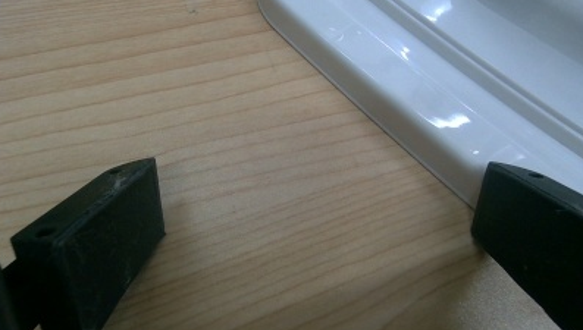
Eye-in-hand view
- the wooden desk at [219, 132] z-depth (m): 0.110
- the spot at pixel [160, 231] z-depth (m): 0.092
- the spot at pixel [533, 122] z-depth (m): 0.112
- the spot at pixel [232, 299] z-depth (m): 0.088
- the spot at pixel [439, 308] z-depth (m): 0.088
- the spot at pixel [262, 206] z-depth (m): 0.099
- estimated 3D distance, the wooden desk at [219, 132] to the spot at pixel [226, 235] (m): 0.036
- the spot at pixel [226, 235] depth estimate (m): 0.095
